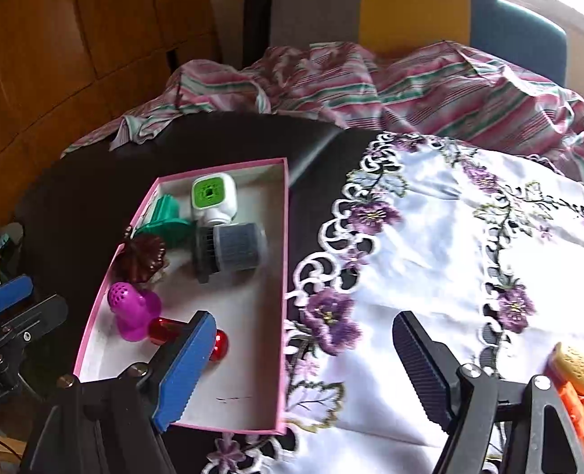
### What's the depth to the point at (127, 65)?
33.7 inches

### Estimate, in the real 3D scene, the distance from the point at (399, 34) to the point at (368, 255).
33.4 inches

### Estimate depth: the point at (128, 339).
8.7 inches

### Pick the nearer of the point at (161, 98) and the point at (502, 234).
the point at (502, 234)

